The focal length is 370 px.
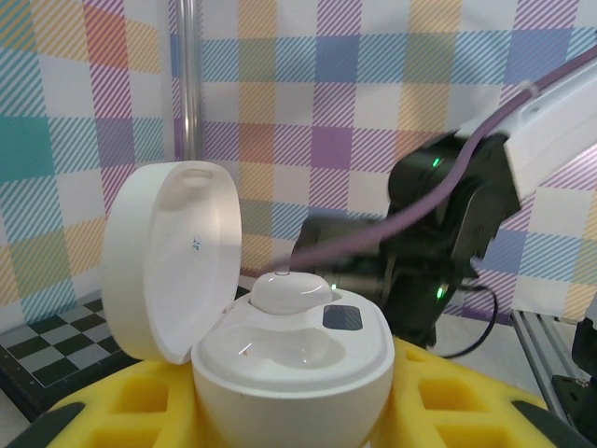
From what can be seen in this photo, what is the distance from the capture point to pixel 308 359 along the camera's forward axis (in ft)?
0.21

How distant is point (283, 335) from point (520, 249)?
0.77 m

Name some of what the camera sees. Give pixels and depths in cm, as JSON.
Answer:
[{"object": "case", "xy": [294, 359], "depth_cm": 6.4}]

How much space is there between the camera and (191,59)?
0.81 metres

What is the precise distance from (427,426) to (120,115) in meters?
0.76

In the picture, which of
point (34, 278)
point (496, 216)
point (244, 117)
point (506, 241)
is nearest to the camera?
point (496, 216)

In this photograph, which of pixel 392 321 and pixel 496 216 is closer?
pixel 496 216

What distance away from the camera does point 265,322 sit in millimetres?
76

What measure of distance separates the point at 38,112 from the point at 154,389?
2.044ft

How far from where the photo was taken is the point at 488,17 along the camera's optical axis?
633 millimetres

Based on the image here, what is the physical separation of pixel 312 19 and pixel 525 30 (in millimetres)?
385

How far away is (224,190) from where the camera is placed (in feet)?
0.32

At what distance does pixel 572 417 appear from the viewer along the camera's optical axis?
17.94 inches

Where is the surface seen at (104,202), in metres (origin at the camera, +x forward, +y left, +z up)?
(0.674, 0.350, 0.043)

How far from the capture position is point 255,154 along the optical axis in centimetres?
84.7

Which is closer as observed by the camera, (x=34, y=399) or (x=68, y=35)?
(x=34, y=399)

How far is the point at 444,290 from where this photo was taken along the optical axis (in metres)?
0.26

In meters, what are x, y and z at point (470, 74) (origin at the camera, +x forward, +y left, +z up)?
(0.664, -0.324, 0.276)
